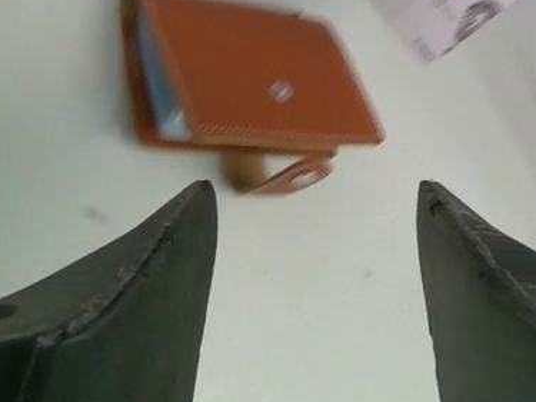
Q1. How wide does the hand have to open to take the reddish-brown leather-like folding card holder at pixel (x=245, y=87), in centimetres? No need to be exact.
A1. 11

